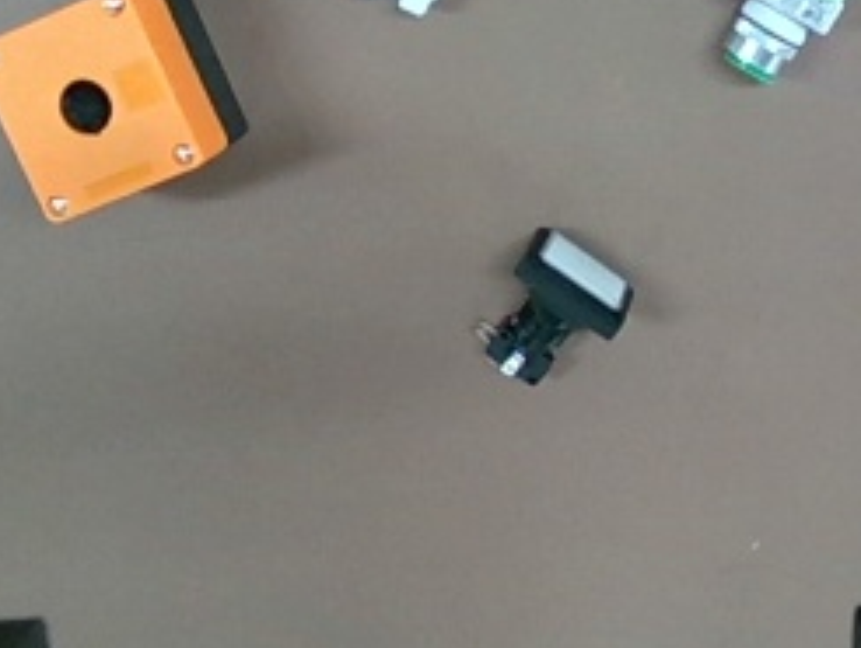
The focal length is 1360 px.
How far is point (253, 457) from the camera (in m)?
0.625
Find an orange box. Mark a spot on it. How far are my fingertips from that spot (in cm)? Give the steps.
Where the fingertips would meet: at (461, 644), depth ≈ 16.4 cm
Orange box: at (110, 96), depth ≈ 52.8 cm
Ahead = object depth − fingertip depth = 52.8 − 16.4 = 36.4 cm
Right of the fingertips ≈ -15.9 cm
Down from the fingertips ≈ -7.6 cm
Distance = √(ahead² + right² + down²) = √(36.4² + (-15.9)² + (-7.6)²) = 40.4 cm
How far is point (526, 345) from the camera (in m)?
0.586
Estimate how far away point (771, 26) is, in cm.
54.2
